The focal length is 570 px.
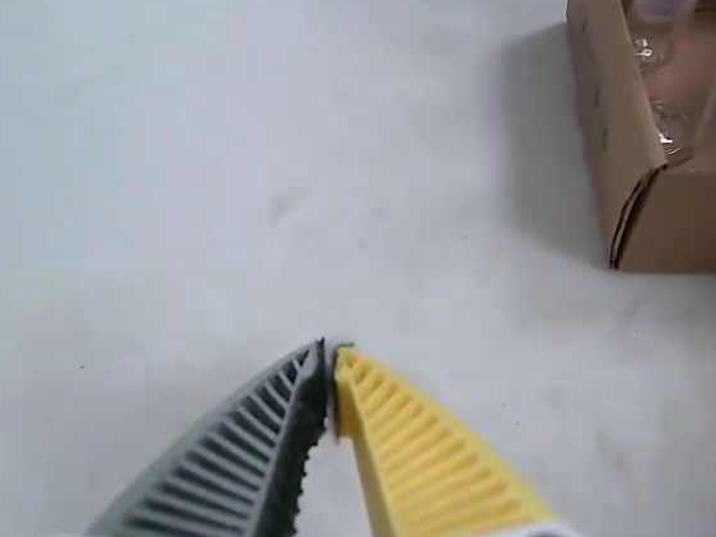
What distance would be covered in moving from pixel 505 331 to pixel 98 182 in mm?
183

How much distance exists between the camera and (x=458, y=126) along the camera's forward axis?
0.770 feet

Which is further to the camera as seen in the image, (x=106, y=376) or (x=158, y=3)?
(x=158, y=3)

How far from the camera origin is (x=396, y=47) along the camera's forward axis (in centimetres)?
26.9

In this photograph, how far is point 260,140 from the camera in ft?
0.819

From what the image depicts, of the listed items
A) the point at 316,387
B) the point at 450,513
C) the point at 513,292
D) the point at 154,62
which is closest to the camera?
the point at 450,513

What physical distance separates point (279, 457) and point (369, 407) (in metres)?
0.024

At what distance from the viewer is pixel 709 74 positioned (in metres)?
0.231

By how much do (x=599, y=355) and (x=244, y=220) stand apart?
137 millimetres

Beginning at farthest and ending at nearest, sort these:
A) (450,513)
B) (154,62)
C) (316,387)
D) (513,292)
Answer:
(154,62)
(513,292)
(316,387)
(450,513)

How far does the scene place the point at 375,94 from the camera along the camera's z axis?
25.4 centimetres

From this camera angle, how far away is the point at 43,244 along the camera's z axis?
0.779 feet

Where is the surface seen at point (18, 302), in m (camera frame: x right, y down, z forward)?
(-0.129, 0.013, 0.223)

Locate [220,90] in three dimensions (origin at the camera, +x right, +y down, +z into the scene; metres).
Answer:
(-0.065, -0.083, 0.273)

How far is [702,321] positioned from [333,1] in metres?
0.230

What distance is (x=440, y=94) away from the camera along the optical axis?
24.7 centimetres

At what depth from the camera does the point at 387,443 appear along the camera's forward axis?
0.341 feet

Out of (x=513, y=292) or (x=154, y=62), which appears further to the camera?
(x=154, y=62)

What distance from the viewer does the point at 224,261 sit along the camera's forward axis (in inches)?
8.54

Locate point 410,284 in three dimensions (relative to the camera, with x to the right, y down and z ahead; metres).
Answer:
(0.018, 0.006, 0.198)

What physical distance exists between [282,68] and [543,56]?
11.9 centimetres

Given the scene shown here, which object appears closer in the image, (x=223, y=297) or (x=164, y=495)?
(x=164, y=495)
